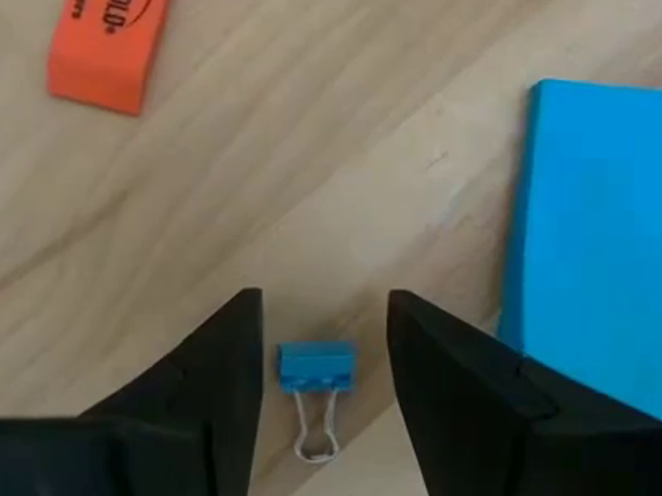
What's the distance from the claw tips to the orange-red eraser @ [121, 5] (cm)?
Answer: 7.4
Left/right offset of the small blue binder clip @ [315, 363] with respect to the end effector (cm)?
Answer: left: 0.2
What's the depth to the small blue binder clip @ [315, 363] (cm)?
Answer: 10.2
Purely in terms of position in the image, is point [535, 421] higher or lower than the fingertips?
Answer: lower
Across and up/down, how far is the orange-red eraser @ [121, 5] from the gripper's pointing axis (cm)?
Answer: left: 4.1 / up: 5.9
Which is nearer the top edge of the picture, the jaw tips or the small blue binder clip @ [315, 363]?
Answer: the jaw tips
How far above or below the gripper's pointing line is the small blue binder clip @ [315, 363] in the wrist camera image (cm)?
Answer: down: 0.6
